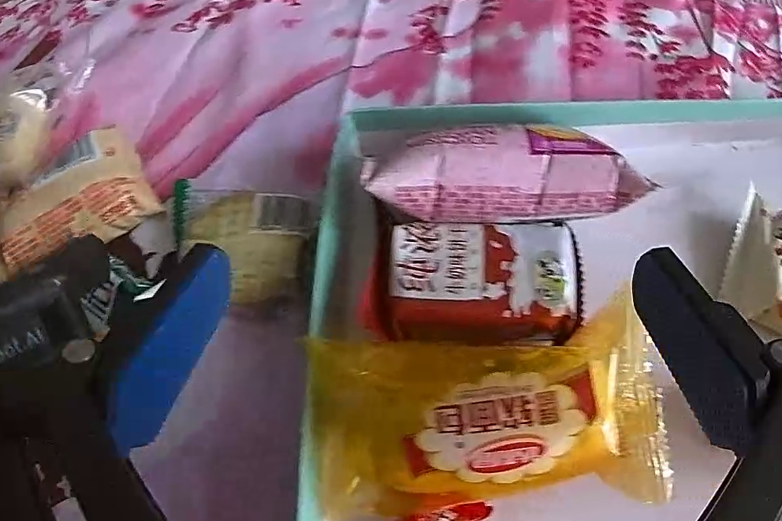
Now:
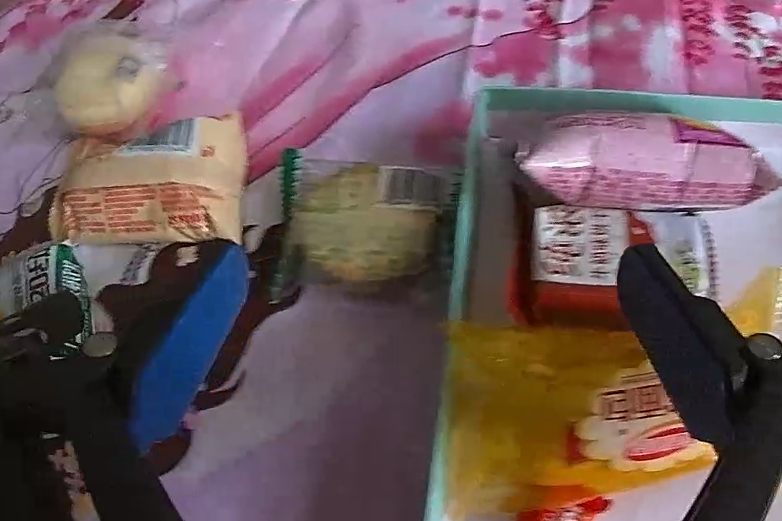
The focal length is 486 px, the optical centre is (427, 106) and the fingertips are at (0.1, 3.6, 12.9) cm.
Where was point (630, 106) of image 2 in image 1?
[496, 119]
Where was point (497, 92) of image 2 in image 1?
[362, 114]
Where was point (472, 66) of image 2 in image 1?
[351, 87]
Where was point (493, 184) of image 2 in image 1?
[359, 205]
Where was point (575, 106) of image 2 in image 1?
[437, 123]
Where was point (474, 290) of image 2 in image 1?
[341, 308]
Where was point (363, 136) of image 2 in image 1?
[249, 163]
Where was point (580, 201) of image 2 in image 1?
[434, 218]
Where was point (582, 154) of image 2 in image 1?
[428, 173]
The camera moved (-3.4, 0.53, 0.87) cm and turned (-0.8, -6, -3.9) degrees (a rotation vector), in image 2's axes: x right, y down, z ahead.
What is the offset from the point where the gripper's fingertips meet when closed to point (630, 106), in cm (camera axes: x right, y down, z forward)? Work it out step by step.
Match in image 1: (496, 119)
Lens distortion: too large to triangulate
Depth by eye ≈ 19.2 cm
Right of the camera ≈ 8.5 cm
Down from the camera ≈ 0.0 cm
From the fingertips = (right, down, depth) - fingertips = (8.5, 0.0, 19.2) - (0.1, 3.6, 12.9) = (8.4, -3.6, 6.3) cm
Would closing now pinch that exact spot? no
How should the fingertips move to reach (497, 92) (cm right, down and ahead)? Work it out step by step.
Match in image 1: (362, 114)
Lens distortion: small
Without the rotation = (362, 114) rotated by (0.8, 6, 3.9) degrees = (413, 104)
Disparity in x = 413 - 497 = -84 px
Pixels from centre = 413 - 427 = -14 px
Depth = (focal length * move right - pixels from centre * move ahead) / disparity = (486 * (-3.4) - (-14) * 0.87) / (-84) = (-1652.4 - (-12.18)) / (-84) = -1640.22 / (-84) = 19.5 cm
Right of the camera = (x - centre x) * depth / focal length = (497 - 427) * 19.5 / 486 = 2.8 cm
Down from the camera = (y - centre y) * depth / focal length = (92 - 106) * 19.5 / 486 = -0.6 cm
From the fingertips = (right, down, depth) - fingertips = (2.8, -0.6, 19.5) - (0.1, 3.6, 12.9) = (2.7, -4.2, 6.6) cm
Would closing now pinch that exact spot? no
